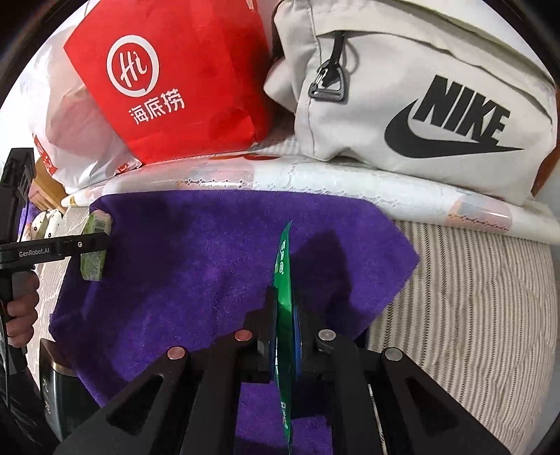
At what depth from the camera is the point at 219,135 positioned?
221 millimetres

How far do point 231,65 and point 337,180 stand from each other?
146 millimetres

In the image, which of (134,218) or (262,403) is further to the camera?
(134,218)

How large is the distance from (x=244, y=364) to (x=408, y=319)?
0.423 ft

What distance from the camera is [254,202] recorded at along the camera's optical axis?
0.534ft

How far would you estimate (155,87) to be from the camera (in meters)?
0.160

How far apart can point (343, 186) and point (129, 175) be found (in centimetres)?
26.7

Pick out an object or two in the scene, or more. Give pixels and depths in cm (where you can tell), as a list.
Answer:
- grey Nike bag (420, 105): 11.2 cm
- dark flask (63, 385)
- flat green sachet (284, 273): 11.1 cm

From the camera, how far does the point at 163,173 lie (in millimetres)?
202

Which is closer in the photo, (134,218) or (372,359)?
(372,359)

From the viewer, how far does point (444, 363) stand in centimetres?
10.8

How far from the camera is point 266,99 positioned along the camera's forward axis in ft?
0.684

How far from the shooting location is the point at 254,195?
16.2cm

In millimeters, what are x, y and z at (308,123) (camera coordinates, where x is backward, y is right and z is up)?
(-169, 21, 100)

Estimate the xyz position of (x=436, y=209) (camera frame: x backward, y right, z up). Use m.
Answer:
(-0.140, 0.121, 0.023)

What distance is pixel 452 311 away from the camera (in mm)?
126

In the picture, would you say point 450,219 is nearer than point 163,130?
Yes

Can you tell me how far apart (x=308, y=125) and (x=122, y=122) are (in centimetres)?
26.1
